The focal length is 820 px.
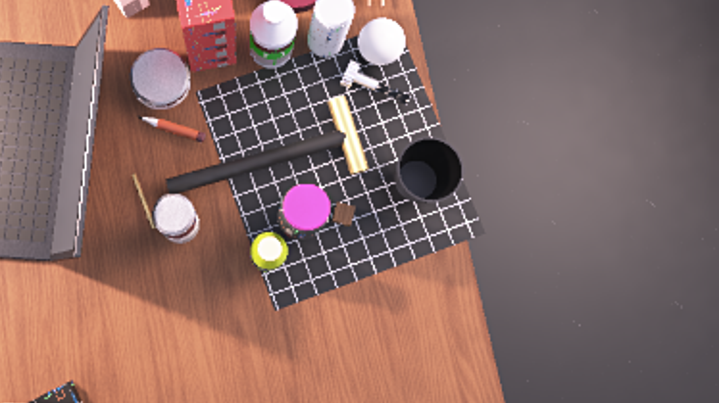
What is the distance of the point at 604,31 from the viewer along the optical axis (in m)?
2.220

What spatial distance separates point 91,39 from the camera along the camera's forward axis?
3.335 ft

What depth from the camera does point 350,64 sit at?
1.167 meters

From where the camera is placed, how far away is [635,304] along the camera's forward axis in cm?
213.3

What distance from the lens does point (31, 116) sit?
1.116 m

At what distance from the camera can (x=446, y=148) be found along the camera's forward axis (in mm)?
1122

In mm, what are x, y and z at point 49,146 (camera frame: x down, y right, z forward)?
(-77, -441, 1114)

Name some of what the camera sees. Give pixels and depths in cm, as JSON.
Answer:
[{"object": "laptop", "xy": [6, 148], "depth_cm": 110.5}, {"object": "hammer", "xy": [283, 154], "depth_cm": 114.6}]

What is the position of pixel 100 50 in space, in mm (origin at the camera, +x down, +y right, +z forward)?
(-185, -318, 966)

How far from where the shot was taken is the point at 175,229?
1005 millimetres

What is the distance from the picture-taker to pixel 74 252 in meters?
0.933
